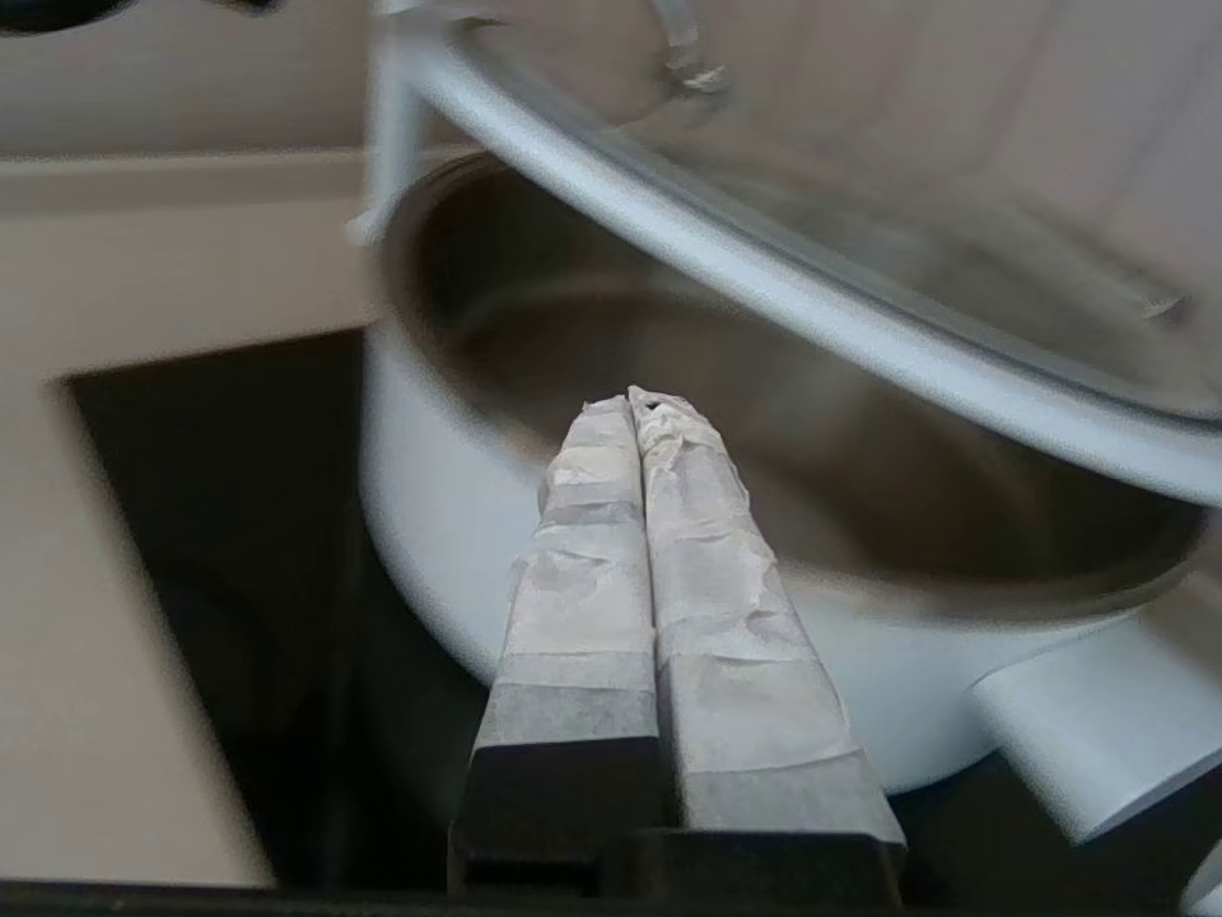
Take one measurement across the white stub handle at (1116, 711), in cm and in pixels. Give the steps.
Actual size ≈ 4.6 cm
Edge pixels: (1076, 641), (1166, 796)
Size in pixels = sqrt((1166 - 1076)^2 + (796 - 641)^2) = 179 px
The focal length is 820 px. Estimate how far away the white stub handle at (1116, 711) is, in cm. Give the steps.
Distance = focal length * actual size / size in pixels = 820 * 4.6 / 179 = 21.1 cm
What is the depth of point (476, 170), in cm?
38.0
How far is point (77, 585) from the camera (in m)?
0.290
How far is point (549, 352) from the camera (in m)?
0.442
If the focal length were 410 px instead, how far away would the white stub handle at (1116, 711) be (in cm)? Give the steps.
Distance = focal length * actual size / size in pixels = 410 * 4.6 / 179 = 10.5 cm
